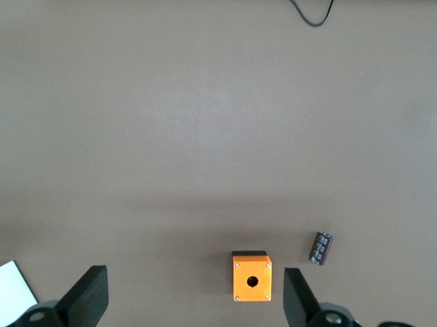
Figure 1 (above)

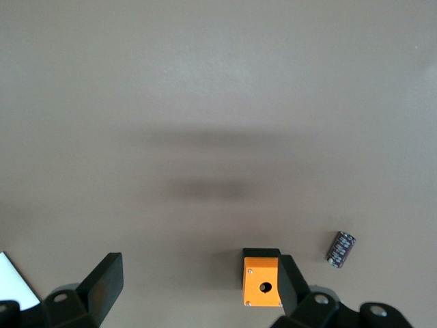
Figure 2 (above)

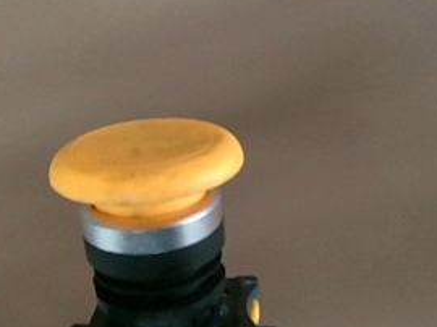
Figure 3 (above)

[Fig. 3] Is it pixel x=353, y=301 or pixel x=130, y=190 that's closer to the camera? pixel x=130, y=190
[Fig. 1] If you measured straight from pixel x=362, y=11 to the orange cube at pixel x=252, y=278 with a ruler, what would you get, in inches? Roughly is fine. about 23 inches
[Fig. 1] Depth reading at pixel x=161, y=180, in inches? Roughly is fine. about 24 inches
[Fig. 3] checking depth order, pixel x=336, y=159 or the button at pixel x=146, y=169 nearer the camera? the button at pixel x=146, y=169
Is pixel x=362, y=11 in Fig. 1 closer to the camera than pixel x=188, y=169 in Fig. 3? no
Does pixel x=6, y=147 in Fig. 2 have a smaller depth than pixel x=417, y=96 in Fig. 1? yes
